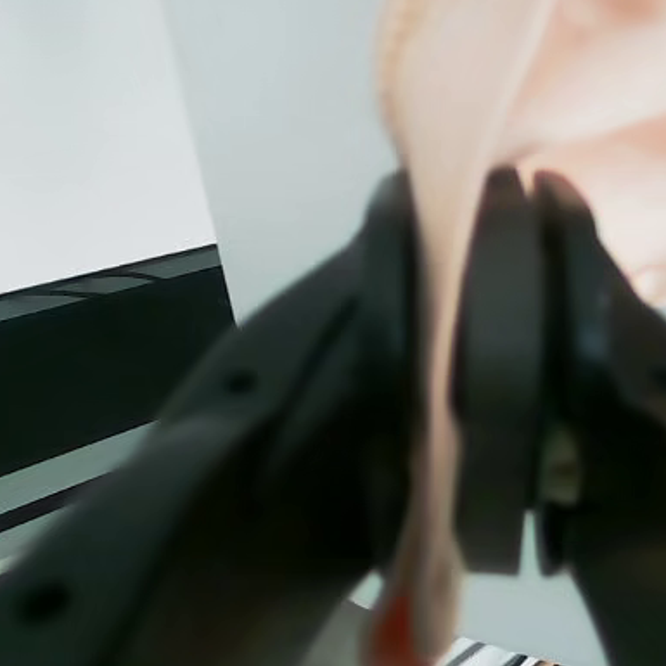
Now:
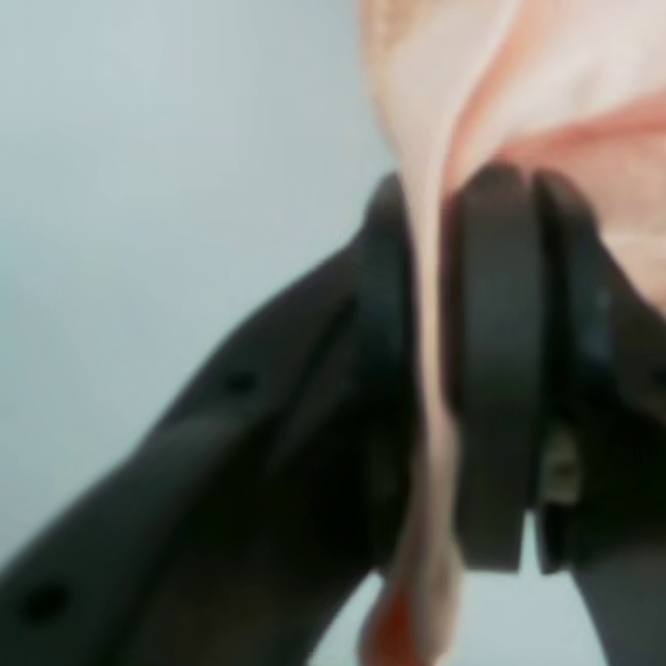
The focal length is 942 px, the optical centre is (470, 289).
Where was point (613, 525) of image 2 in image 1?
on the gripper
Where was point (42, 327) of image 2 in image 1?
hidden
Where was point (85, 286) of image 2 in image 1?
hidden
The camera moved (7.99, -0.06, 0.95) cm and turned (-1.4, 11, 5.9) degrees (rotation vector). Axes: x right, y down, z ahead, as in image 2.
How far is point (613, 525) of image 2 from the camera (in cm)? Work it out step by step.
Match in image 1: it moves with the camera, so can't triangulate
Depth ≈ 9.1 cm
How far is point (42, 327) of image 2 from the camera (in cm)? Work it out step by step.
Match in image 1: hidden, so can't triangulate
Depth ≈ 28.9 cm
